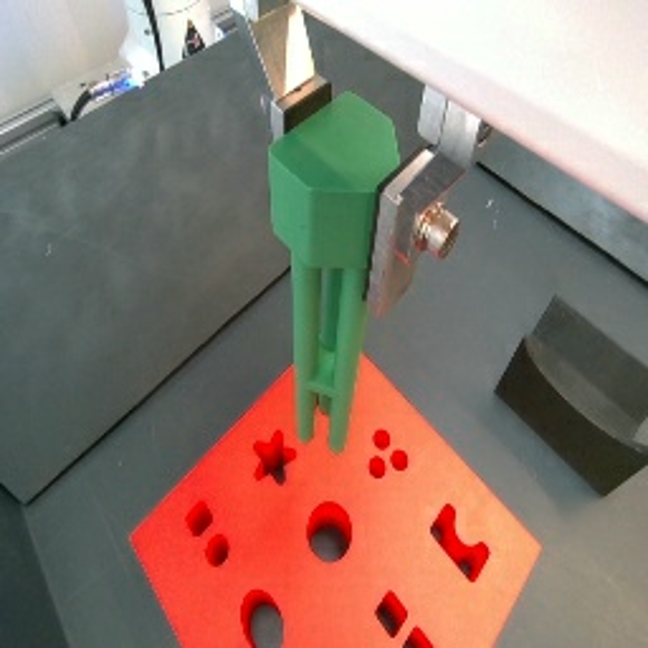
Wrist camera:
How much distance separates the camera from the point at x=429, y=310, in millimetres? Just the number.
469
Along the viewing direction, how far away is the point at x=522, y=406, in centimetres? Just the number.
39.6
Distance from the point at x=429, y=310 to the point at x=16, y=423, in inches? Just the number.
16.9
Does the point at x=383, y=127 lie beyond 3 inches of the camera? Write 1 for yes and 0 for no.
1
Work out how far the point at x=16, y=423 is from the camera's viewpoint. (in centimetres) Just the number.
35.8
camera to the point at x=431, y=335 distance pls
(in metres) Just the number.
0.453
